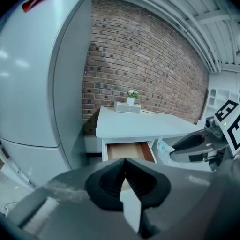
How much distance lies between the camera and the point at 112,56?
61.5 cm

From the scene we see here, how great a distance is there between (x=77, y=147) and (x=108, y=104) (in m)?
0.543

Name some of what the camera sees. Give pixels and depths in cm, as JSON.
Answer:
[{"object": "drawer", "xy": [128, 150], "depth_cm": 48.7}]

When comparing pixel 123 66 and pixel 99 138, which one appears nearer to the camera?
pixel 123 66

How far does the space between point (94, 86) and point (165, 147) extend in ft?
2.598

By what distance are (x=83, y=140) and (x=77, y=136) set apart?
28.4cm

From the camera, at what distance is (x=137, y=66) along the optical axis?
712 mm

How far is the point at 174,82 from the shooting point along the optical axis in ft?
2.938

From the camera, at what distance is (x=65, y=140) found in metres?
0.297

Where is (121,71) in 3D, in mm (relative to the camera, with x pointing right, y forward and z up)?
(9, 699, 536)

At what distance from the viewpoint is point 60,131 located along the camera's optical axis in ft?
0.844

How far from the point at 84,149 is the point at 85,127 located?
28.9cm

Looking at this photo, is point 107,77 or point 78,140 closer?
point 78,140

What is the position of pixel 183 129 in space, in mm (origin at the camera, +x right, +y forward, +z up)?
(567, 489, -79)

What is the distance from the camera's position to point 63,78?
0.237 m

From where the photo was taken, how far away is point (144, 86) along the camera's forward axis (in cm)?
82.3

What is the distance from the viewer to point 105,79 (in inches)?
27.41

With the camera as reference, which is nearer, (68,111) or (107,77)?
(68,111)
